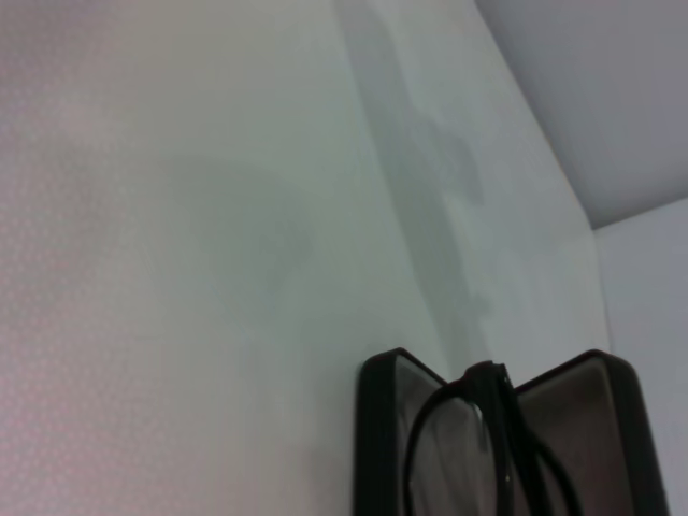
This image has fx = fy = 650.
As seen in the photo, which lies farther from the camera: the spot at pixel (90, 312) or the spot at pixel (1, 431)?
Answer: the spot at pixel (90, 312)
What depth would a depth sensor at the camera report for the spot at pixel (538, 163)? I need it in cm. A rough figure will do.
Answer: 55 cm
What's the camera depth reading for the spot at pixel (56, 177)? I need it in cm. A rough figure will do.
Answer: 16 cm
